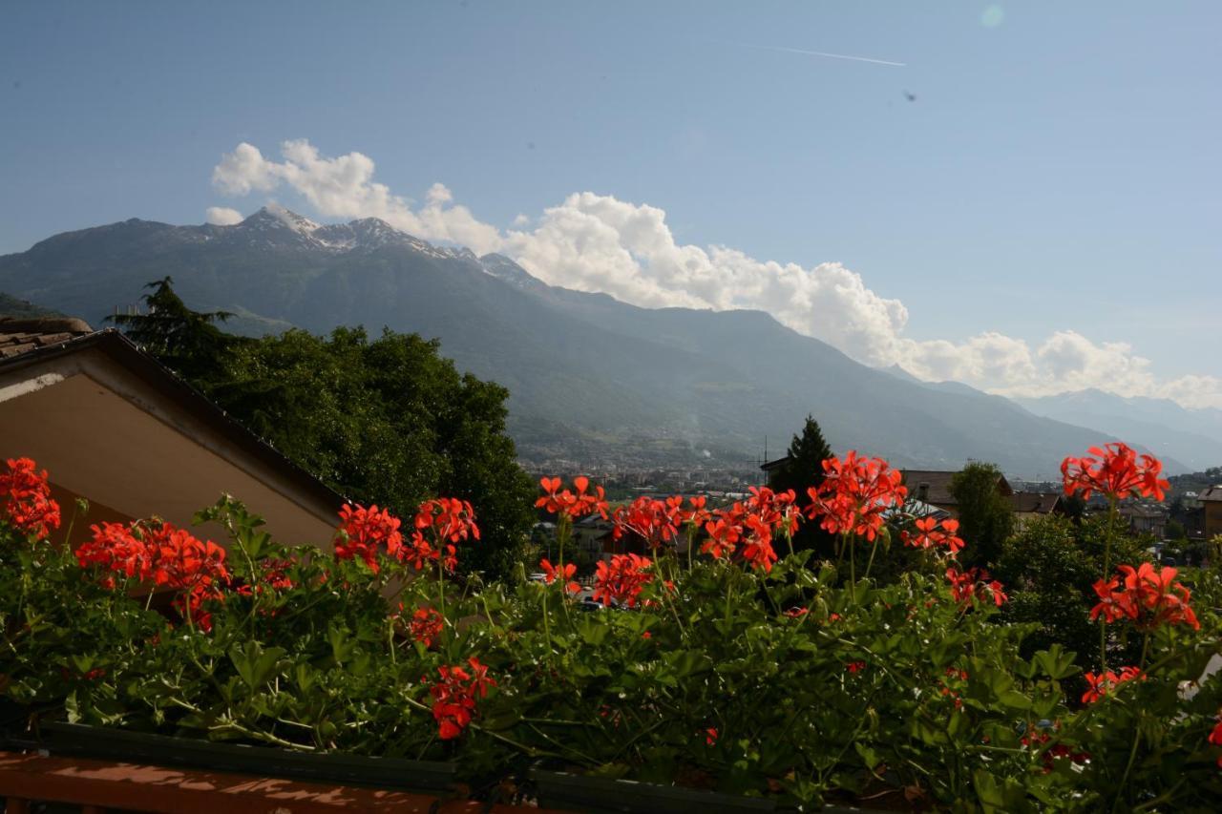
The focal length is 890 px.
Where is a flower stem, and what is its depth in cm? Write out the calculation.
Pixel: (1105, 579)
Endpoints: (1101, 671), (1111, 495)
Span in the image = √((1111 - 1101)² + (671 - 495)²) = 176 px
Actual span ≈ 14.2 cm
Depth = focal length · actual span / span in the image = 890 · 14.2 / 176 = 71.8 cm
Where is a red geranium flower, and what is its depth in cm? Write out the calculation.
Pixel: (161, 562)
Endpoints: (93, 536), (223, 587)
Span in the image = √((223 - 93)² + (587 - 536)²) = 140 px
Actual span ≈ 12.4 cm
Depth = focal length · actual span / span in the image = 890 · 12.4 / 140 = 78.8 cm
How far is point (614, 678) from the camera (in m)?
0.699
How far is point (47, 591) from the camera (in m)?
0.800
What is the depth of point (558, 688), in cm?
70.4
